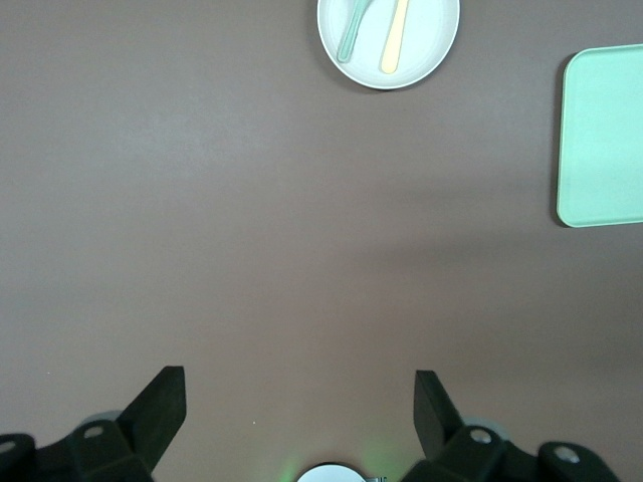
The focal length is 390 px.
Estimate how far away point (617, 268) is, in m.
0.65
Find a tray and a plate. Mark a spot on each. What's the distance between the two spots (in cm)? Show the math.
Tray: at (604, 135), depth ~ 60.0 cm
Plate: at (427, 40), depth ~ 56.6 cm
Gap in the image plane ~ 31.2 cm
Depth gap = 60.0 - 56.6 = 3.4 cm
Distance = sqrt(gap in the image plane**2 + depth gap**2) = sqrt(31.2**2 + 3.4**2) = 31.4 cm
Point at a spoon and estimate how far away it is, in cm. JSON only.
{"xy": [350, 36], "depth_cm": 56.0}
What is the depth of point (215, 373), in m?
0.69
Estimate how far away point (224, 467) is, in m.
0.73
